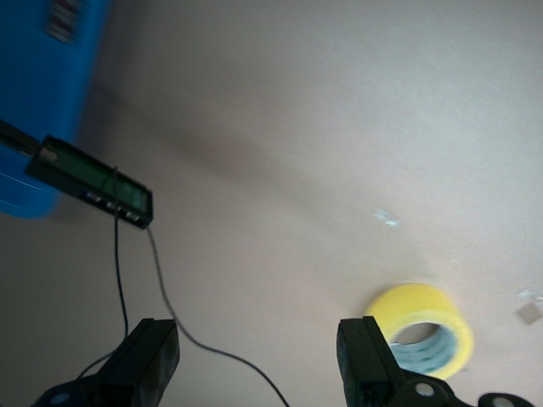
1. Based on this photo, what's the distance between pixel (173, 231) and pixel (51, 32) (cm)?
22.2cm
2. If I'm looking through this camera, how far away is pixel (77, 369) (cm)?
50.9cm
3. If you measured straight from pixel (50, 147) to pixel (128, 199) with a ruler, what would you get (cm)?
6.4cm
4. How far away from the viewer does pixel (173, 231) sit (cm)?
41.8cm
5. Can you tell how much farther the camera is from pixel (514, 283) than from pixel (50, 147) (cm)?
15.4cm
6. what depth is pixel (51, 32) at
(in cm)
32.0cm
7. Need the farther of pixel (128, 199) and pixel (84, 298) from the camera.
pixel (84, 298)
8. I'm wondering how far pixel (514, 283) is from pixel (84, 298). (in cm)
52.1cm
